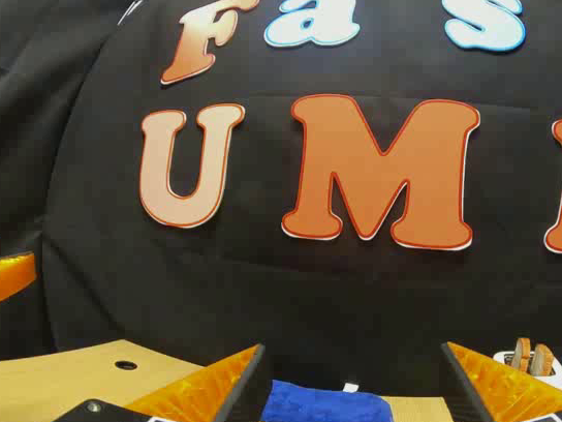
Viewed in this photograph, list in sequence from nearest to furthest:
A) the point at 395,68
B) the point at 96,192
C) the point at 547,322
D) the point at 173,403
the point at 173,403 → the point at 547,322 → the point at 395,68 → the point at 96,192

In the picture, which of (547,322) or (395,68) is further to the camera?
(395,68)

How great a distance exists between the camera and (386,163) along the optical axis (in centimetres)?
56.1

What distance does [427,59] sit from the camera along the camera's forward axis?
0.571m

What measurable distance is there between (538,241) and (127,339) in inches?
38.07

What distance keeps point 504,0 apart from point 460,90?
405 mm

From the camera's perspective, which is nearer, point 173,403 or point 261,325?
point 173,403

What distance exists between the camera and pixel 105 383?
519mm

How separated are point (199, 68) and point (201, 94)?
103mm

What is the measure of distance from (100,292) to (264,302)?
1.553ft

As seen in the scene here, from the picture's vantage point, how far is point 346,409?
0.505m

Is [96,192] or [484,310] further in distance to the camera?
[96,192]

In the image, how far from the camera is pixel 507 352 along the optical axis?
452 mm

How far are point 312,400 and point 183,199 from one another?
21.08 inches

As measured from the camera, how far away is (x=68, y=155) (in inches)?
34.89

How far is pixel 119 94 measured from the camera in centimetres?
86.0

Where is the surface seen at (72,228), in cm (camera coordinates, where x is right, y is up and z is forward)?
(-61.1, -5.6, 81.9)

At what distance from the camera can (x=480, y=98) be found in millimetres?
516

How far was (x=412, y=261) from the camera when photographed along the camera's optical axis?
1.783 ft

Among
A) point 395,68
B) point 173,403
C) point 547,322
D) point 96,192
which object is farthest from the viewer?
point 96,192

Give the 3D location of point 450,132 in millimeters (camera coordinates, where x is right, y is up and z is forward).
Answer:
(301, 162, 524)

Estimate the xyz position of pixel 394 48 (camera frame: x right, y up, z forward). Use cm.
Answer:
(22.6, 40.0, 60.2)

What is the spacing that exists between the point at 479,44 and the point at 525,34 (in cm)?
13.7
